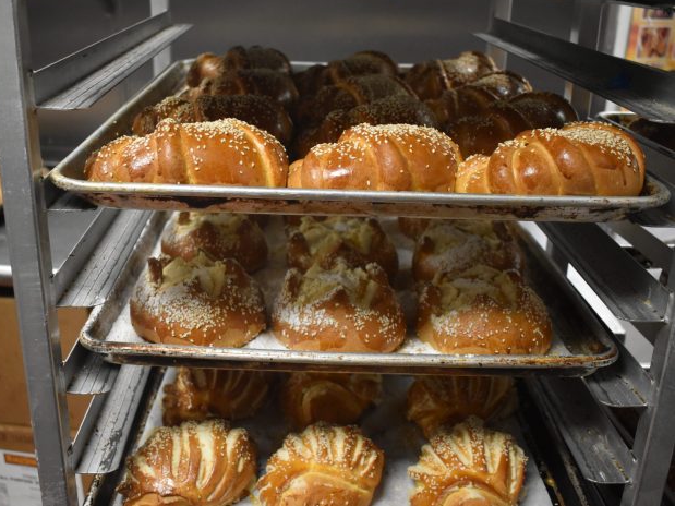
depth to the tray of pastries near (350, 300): 944 millimeters
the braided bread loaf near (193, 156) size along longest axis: 162 millimeters
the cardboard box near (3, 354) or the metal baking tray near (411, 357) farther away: the cardboard box
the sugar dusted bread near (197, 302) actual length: 118 millimeters
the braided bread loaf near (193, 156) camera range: 852 millimeters
